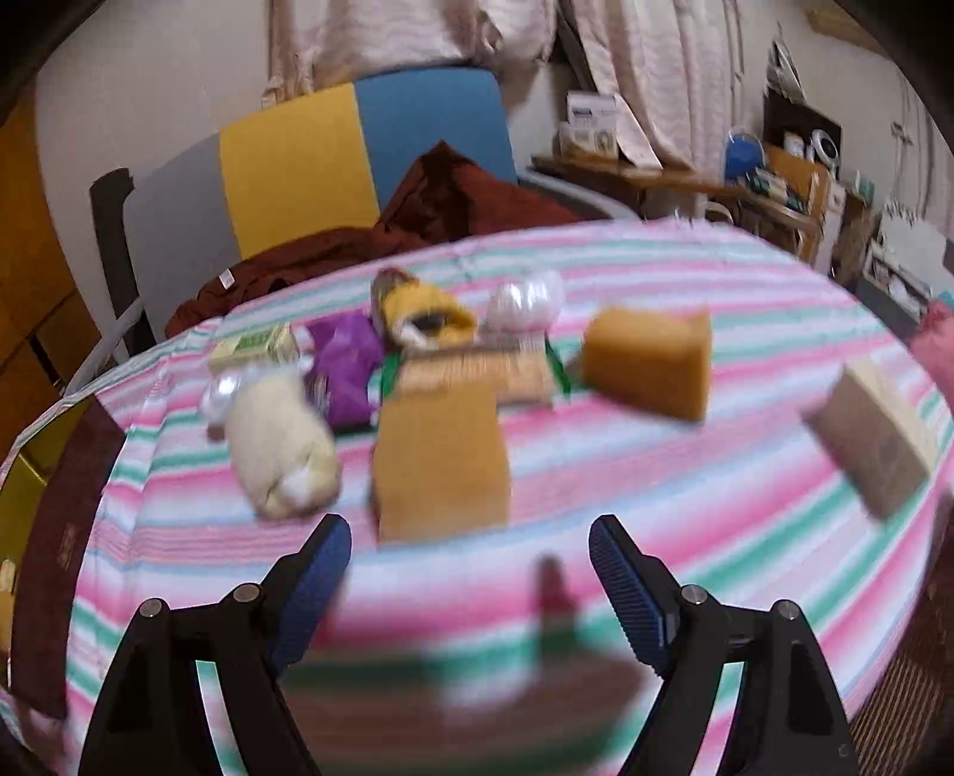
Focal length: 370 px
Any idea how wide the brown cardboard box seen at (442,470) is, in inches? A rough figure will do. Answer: Side to side, the width of the brown cardboard box seen at (442,470) is about 2 in.
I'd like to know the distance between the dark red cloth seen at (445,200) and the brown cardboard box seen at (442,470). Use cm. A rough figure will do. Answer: Taking depth into account, the dark red cloth seen at (445,200) and the brown cardboard box seen at (442,470) are 72 cm apart.
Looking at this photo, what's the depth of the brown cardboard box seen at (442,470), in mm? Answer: The distance between the lens and the brown cardboard box seen at (442,470) is 141 mm.
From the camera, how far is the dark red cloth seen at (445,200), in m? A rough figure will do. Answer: The dark red cloth seen at (445,200) appears at a camera distance of 0.68 m.
